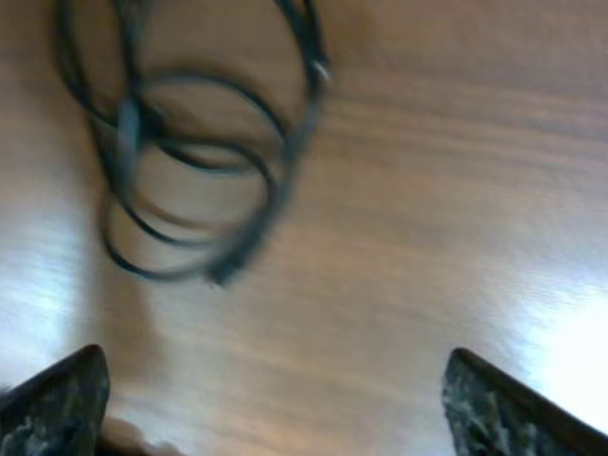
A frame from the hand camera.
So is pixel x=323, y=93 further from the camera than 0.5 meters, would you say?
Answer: no
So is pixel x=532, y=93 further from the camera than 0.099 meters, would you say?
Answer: yes
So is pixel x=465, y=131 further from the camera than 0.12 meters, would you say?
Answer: yes
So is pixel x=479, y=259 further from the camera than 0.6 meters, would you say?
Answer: no
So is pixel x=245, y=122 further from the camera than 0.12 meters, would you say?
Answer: yes
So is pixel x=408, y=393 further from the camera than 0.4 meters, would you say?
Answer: no
